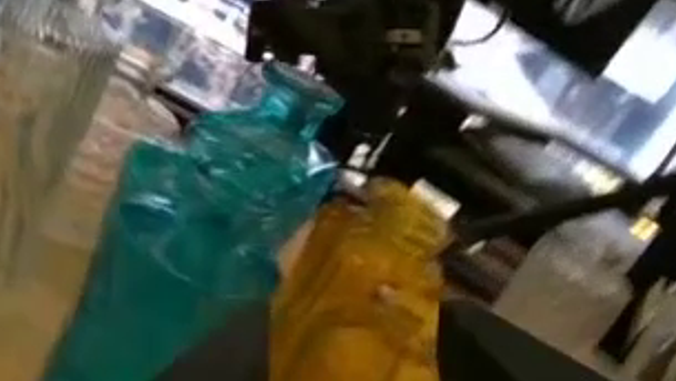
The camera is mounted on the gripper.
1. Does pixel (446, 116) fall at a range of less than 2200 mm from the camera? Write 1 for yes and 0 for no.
1
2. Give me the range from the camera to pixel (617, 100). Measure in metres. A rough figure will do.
3.75
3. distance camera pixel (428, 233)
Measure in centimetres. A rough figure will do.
32
